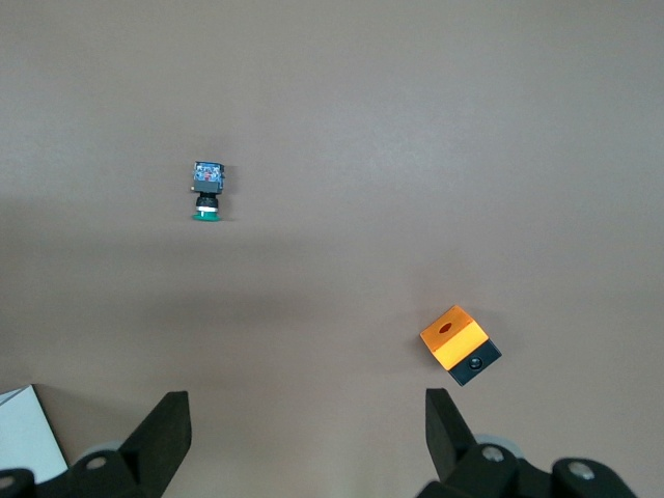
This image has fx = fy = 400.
Find the depth of the spot at pixel x=566, y=145. I need it in inches.
=> 22.3 inches
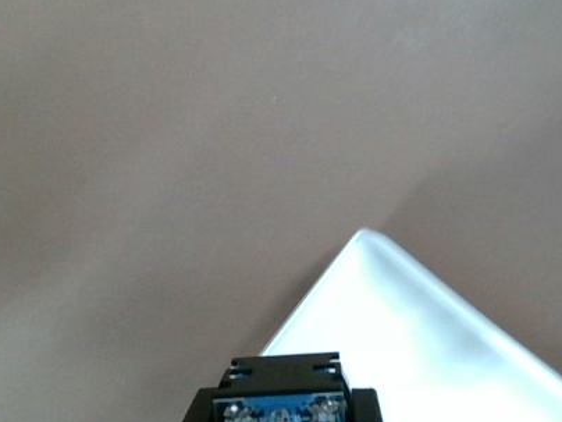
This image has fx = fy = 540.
Find the depth of the spot at pixel x=380, y=288. I need it in inches.
=> 12.8 inches
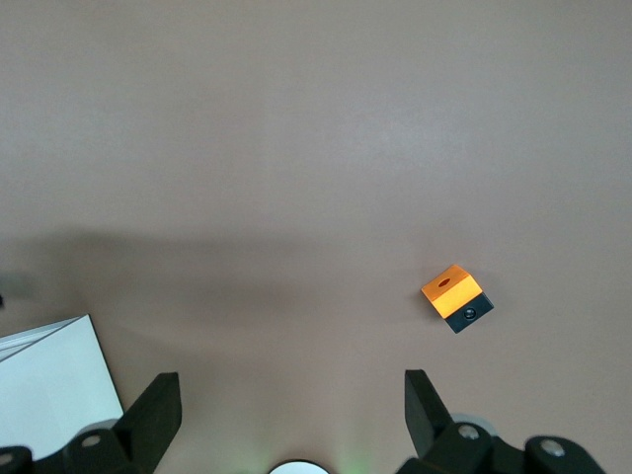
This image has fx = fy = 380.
Find the depth of the spot at pixel x=280, y=238. I need it in inches.
=> 25.4 inches
